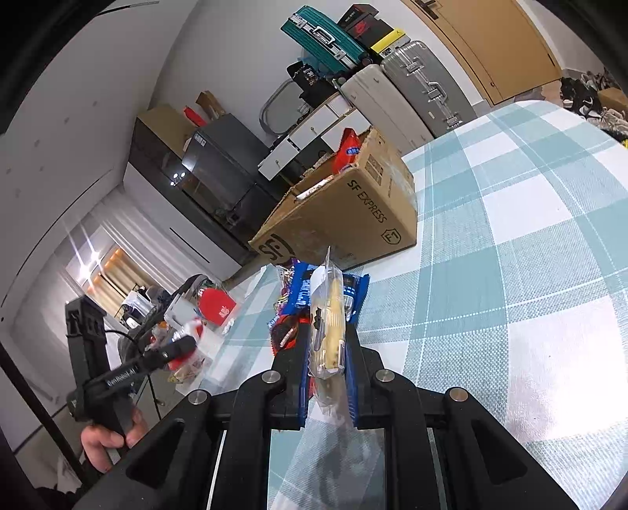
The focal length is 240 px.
Query: What's the spatial distance between the spot at [190, 249] and the spot at [250, 398], in m?
Result: About 4.14 m
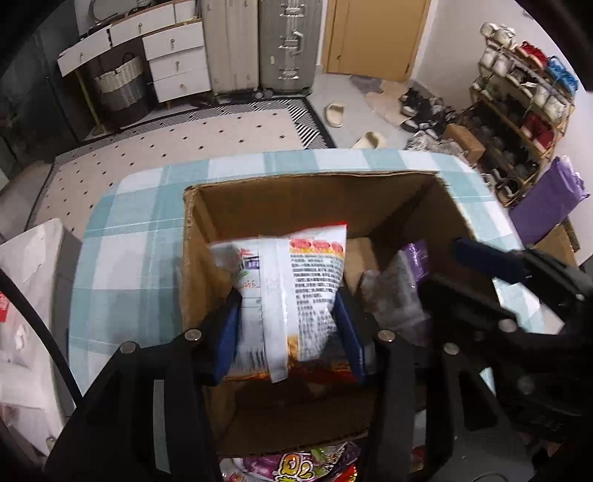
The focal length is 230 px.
Query: What's the spatial distance between the spot at [145, 221] and the spot at [395, 92], in m?
Result: About 2.72 m
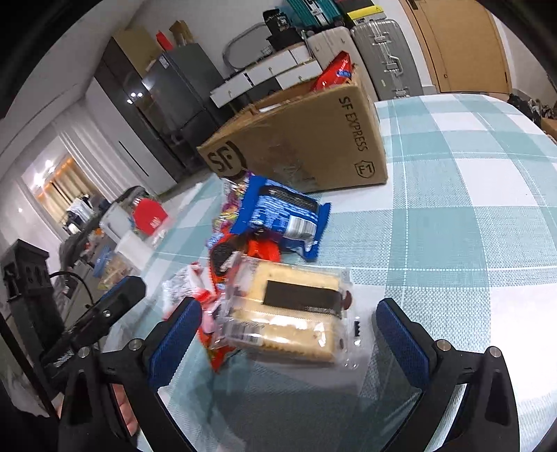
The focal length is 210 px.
Query: What's the spatial distance between the spot at [192, 363] and the spot at [314, 403], in m?
Result: About 0.14 m
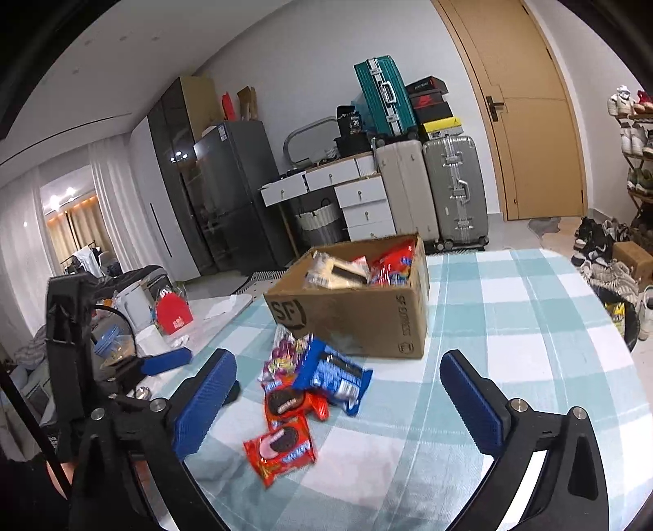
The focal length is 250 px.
Query: What's the spatial distance between the spot at [235, 200] and the spot at [407, 75], in m?
Result: About 2.05 m
